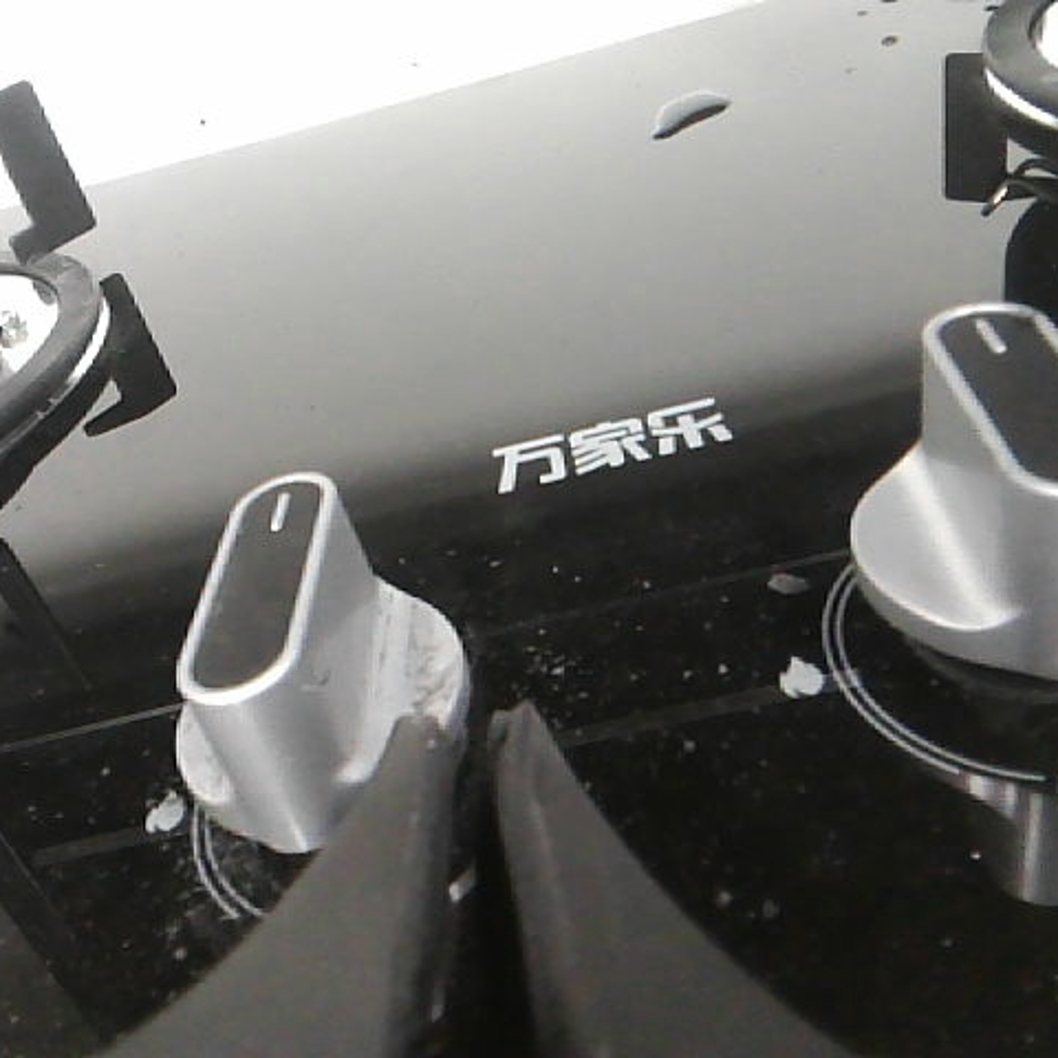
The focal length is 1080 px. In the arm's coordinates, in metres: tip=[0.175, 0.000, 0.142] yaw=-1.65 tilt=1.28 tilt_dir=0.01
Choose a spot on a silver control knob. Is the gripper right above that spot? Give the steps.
Silver control knob: at (296, 657)
Spot straight below the gripper: (538, 958)
Error right in the picture ≈ -0.021 m
Error up in the picture ≈ 0.020 m
Picture right, in the arm's axes = (cos(yaw), sin(yaw)) = (cos(-1.65), sin(-1.65)) = (-0.079, -0.997)
Picture up, in the arm's axes = (-sin(yaw), cos(yaw)) = (0.997, -0.079)
Move = error right · picture right + error up · picture up = -0.021 · (-0.079, -0.997) + 0.020 · (0.997, -0.079) = (0.022, 0.019) m
Goal = tip + move = (0.175, 0.000) + (0.022, 0.019) = (0.197, 0.019) m
Length of the move = √(0.022² + 0.019²) = 0.029 m
Lined up (within 0.02 m)? 0.029 ≥ 0.02, so no
